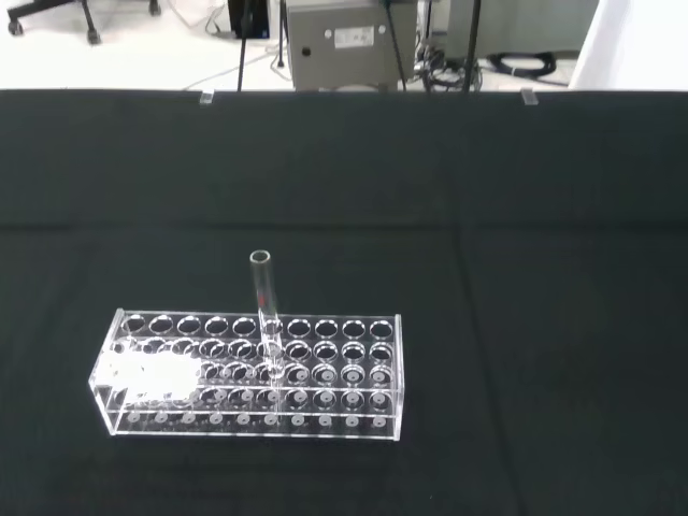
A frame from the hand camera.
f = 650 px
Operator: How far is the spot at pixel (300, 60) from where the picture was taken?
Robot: Approx. 207.2 centimeters.
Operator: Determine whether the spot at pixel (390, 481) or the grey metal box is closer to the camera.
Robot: The spot at pixel (390, 481).
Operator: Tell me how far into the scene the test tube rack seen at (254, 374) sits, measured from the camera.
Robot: Approx. 58.1 centimeters.
